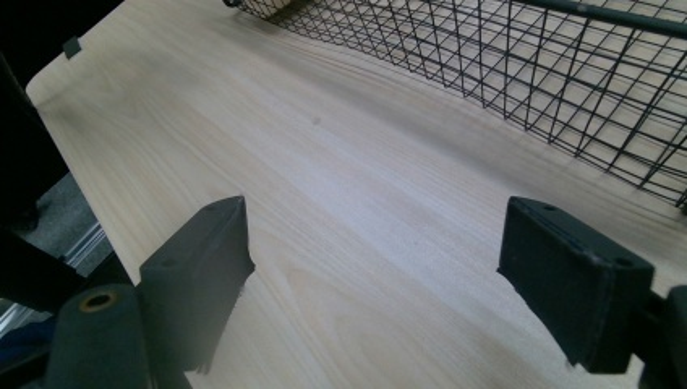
The spot at x=655, y=255 has a depth from the camera of 13.5 centimetres.
The spot at x=464, y=273 appears at a camera distance of 15.5 centimetres.
As the crow flies, the spot at x=593, y=323 to the spot at x=564, y=336 is 1.1 centimetres.
The spot at x=593, y=323 sits 6.8 centimetres from the camera.
The spot at x=141, y=98 lies at roughly 31.8 centimetres from the camera.
